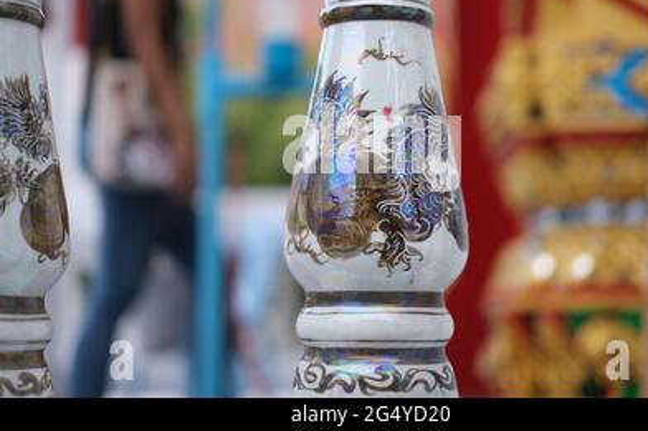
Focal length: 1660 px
Query: Is it more than 3m from the camera to the white handbag? True or false?
Result: True.
Query: depth from camera for point (x=290, y=80)
Result: 5.39m.
Query: What's the distance to point (x=541, y=157) from the camera position?
Result: 3.78m.
Query: How far is the blue jeans at (x=126, y=271) located from the white handbag at (x=128, y=131)?
Result: 0.53m.
Query: how far is point (x=576, y=341) from point (x=452, y=27) in real life
Result: 1.81m.
Query: does the camera sit more than 10m from the blue jeans
True or false?
Result: False.
Query: Can you tell me whether point (x=576, y=341) or point (x=452, y=27) is closer to the camera?
Result: Point (x=576, y=341).
